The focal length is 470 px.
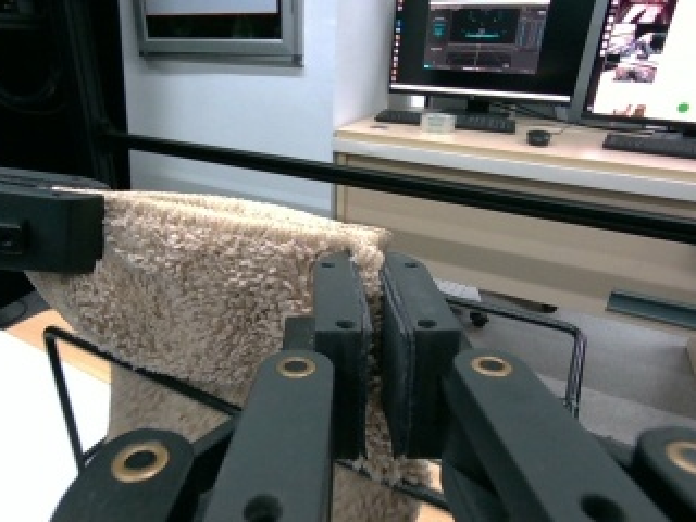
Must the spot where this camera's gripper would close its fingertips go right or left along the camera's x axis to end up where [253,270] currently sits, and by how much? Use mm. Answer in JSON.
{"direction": "left", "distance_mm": 27}

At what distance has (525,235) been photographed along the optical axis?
1.316 meters

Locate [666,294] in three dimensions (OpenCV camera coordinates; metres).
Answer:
(0.793, 0.084, 1.211)

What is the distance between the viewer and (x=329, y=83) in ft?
4.438

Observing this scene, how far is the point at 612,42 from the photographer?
1.347 meters

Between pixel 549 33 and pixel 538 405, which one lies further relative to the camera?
pixel 549 33

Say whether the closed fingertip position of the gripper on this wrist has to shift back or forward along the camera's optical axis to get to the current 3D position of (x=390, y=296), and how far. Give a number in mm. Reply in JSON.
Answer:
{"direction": "back", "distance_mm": 23}

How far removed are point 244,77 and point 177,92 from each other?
0.290 meters

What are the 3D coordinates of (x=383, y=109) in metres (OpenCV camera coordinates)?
(0.129, -0.552, 1.731)

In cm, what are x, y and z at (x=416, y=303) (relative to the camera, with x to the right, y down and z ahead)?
(1.2, 0.7, 8.4)

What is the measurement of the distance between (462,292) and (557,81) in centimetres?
79.9

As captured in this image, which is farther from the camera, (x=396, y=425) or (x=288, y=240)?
(x=288, y=240)

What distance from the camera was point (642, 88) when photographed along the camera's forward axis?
53.11 inches

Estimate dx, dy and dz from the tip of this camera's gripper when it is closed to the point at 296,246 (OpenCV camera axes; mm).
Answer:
(-16, -10, 1)

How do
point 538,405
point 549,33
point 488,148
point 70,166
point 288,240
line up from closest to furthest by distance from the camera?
1. point 538,405
2. point 288,240
3. point 488,148
4. point 549,33
5. point 70,166

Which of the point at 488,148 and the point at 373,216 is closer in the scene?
the point at 488,148

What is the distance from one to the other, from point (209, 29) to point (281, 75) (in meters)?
0.285

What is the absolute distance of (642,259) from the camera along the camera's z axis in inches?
47.39

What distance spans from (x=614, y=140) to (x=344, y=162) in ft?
2.435

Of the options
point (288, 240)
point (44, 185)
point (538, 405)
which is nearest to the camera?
point (538, 405)

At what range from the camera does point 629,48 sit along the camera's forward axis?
133.1 centimetres

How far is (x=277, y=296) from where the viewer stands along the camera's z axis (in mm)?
119

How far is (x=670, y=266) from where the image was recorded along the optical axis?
118.1 cm

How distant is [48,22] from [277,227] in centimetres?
158.8

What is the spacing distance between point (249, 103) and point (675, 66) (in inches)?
47.26

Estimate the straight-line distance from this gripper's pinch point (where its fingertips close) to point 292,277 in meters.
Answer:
0.018

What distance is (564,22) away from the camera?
139.9 cm
